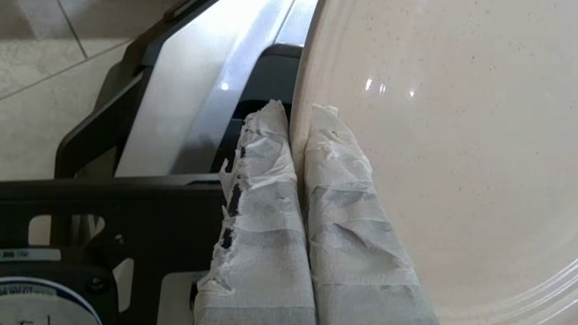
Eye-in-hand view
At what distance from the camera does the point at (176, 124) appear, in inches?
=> ~19 inches.
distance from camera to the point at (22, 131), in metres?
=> ~0.65 metres.
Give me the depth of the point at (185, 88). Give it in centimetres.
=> ~47 centimetres.
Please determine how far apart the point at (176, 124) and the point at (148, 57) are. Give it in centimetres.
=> ~7 centimetres.
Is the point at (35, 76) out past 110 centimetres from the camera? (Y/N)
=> N.
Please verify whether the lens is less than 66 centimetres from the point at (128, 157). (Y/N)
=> Y.
